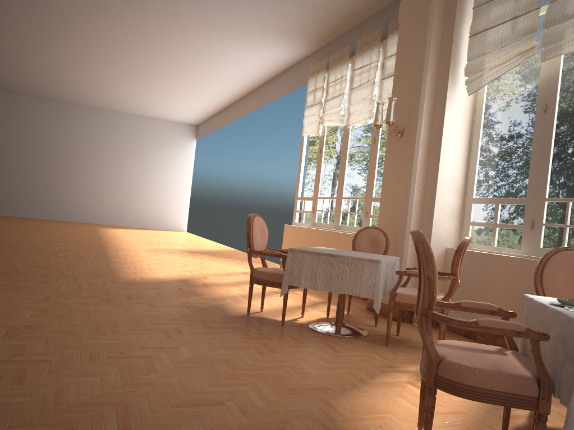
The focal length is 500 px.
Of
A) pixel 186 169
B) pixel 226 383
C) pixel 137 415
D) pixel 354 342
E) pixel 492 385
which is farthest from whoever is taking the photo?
pixel 186 169

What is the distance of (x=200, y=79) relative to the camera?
39.4ft

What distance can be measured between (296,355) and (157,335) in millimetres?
988

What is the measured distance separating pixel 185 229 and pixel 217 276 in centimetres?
1192

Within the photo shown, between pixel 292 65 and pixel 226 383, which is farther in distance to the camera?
pixel 292 65

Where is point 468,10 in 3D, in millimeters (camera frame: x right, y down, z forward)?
(1797, -2019, 4947)

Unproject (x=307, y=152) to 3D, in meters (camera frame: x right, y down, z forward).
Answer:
(0.36, -1.09, 8.74)

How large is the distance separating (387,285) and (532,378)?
2.27 meters

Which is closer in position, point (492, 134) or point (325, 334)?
point (325, 334)

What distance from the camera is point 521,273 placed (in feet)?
13.4

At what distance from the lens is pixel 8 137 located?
53.4 ft

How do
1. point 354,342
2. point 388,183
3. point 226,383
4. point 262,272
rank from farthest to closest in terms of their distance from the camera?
point 388,183 → point 262,272 → point 354,342 → point 226,383

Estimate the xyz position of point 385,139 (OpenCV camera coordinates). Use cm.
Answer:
(128, -98, 649)

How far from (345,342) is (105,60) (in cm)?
967

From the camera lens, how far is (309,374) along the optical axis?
9.75 feet

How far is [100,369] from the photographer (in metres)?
2.68

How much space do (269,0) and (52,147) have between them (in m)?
12.3

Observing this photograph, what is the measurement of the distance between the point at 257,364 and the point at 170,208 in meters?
15.8

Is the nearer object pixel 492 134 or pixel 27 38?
pixel 492 134

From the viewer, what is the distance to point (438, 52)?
16.6ft

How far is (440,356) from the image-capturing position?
79.7 inches

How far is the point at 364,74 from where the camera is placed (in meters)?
7.07

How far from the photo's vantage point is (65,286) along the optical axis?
195 inches
